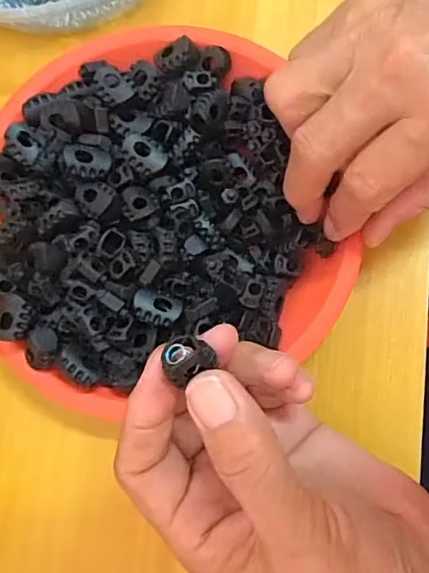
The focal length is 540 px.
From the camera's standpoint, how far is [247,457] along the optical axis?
173 mm

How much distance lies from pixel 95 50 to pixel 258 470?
0.230 metres

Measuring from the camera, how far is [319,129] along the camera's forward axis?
0.209m

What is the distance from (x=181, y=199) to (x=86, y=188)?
0.147 feet

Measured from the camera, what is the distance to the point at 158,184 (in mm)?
274

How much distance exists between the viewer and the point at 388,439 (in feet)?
0.835

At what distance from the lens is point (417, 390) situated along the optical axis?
26.2 cm

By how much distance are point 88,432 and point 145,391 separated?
4.55 inches

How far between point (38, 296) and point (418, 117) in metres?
0.188

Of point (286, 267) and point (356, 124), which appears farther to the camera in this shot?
point (286, 267)

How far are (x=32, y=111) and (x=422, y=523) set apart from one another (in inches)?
10.30

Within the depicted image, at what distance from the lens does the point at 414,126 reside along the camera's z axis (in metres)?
0.189

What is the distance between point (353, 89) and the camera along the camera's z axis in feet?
0.646

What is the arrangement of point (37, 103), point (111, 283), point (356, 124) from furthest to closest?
point (37, 103) → point (111, 283) → point (356, 124)

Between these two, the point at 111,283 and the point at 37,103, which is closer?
the point at 111,283

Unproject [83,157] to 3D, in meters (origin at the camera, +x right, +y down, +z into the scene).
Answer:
(-0.059, -0.062, 0.268)

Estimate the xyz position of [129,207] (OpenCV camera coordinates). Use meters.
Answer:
(-0.038, -0.038, 0.269)

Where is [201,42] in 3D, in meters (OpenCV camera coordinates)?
(-0.004, -0.127, 0.283)

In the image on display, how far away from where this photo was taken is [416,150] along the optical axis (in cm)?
19.2

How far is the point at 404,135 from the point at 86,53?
0.181 meters

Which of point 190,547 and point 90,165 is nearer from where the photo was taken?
point 190,547

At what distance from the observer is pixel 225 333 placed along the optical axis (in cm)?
19.6

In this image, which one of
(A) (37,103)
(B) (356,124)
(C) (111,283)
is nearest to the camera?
(B) (356,124)
